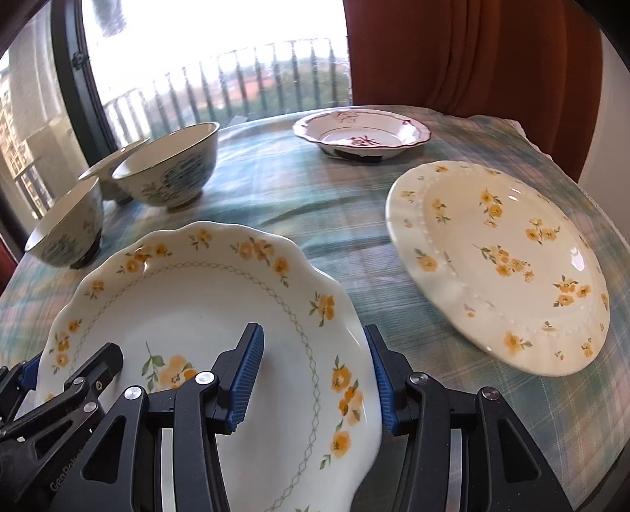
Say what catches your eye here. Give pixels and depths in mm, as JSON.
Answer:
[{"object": "beaded flower plate", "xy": [499, 265], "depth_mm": 148}, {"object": "red-trimmed dish", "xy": [361, 131], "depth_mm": 329}]

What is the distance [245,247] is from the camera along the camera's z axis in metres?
0.142

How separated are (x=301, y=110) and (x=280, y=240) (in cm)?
197.8

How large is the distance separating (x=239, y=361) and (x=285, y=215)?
145 mm

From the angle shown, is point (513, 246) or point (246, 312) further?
point (513, 246)

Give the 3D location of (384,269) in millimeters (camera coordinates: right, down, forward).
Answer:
(46, 9, 161)

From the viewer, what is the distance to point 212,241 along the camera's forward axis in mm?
148

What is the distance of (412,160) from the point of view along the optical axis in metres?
0.269

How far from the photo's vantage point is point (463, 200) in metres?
0.184

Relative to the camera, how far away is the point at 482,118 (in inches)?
15.51

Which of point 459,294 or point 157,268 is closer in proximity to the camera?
point 459,294

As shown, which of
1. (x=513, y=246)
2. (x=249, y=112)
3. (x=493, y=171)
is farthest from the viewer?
(x=249, y=112)

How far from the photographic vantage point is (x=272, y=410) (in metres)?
0.096

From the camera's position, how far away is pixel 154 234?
0.148 metres

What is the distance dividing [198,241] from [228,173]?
0.539ft

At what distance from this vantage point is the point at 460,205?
0.183 metres

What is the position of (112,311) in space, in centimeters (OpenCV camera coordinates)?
(-14.0, 3.6, 12.7)

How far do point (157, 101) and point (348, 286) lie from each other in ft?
7.165
